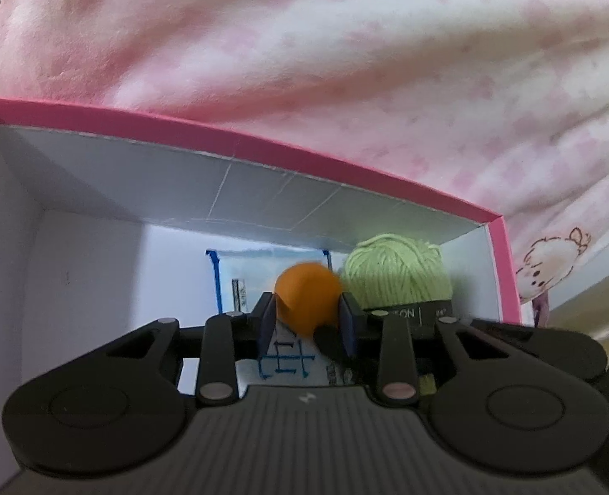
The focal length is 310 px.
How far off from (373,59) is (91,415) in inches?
6.31

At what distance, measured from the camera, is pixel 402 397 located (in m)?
0.061

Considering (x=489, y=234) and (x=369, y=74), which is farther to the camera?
(x=489, y=234)

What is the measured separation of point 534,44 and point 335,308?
18.1cm

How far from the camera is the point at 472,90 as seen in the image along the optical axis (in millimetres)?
131

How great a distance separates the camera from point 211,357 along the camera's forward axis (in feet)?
0.248

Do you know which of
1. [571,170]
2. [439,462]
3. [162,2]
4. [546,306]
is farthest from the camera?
[546,306]

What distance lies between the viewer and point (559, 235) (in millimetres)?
202

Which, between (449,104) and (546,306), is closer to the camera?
(449,104)

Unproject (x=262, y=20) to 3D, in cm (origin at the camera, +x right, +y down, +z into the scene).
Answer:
(-1.8, -9.5, 10.4)

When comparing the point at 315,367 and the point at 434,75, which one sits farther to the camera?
the point at 315,367

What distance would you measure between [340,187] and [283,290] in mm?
60

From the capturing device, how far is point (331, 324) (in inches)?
6.41

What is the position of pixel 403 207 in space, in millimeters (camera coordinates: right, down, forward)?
(52, -21, 157)

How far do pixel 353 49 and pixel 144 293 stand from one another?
16.6 centimetres

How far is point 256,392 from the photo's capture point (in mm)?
63

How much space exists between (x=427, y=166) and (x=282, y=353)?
0.138m

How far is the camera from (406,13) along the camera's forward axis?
0.325ft

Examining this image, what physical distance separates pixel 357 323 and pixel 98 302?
14.1cm

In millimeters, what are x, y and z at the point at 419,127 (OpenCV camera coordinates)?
(62, -65, 153)

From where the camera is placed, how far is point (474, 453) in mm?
41

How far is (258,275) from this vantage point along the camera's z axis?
0.603ft

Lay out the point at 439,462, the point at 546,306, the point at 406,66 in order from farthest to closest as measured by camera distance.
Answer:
the point at 546,306, the point at 406,66, the point at 439,462
